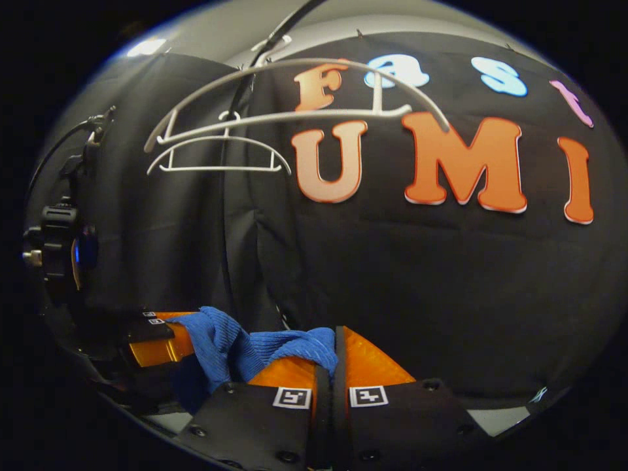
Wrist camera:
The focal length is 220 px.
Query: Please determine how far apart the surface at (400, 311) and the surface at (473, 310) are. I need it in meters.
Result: About 0.251 m apart.
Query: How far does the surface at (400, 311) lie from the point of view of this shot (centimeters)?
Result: Looks like 62.8 cm.
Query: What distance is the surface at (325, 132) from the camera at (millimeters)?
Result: Maybe 685 mm.
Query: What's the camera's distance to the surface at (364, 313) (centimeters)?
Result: I'd estimate 71.9 cm.
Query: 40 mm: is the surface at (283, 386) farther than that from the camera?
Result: Yes.
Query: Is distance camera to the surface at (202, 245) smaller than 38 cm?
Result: No.
